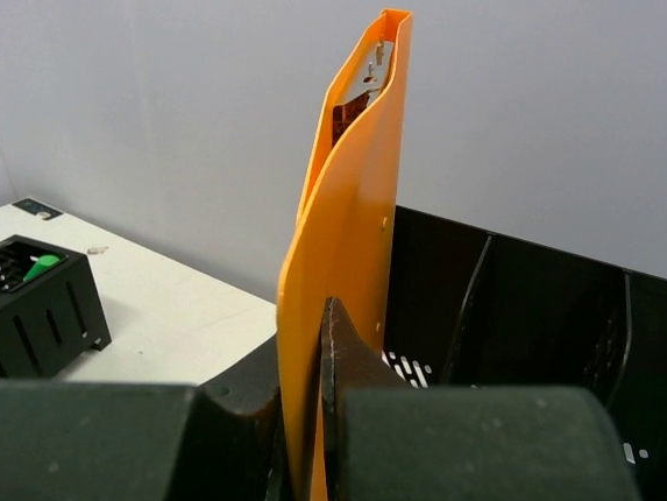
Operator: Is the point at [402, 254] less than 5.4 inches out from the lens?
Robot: no
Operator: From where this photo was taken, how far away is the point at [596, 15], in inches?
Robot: ~13.5 inches
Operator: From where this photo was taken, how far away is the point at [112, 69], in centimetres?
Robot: ~62.9 centimetres
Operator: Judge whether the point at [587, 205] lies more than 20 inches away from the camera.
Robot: no
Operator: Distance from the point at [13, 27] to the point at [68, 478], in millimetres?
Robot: ~872 millimetres
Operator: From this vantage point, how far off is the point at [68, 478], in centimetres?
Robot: ~3.0 centimetres
